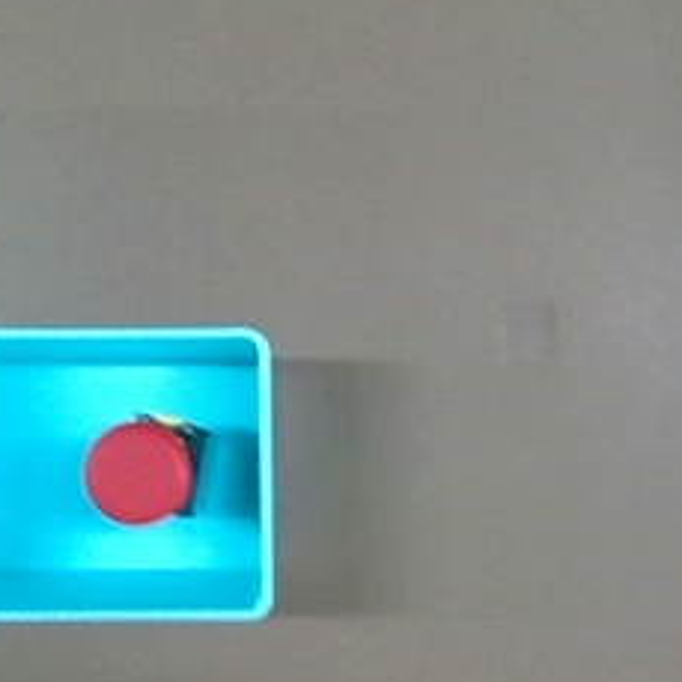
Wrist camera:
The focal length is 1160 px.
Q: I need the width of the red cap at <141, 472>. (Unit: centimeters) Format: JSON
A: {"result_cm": 3.9}
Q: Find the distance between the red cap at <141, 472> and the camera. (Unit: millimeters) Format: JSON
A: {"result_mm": 418}
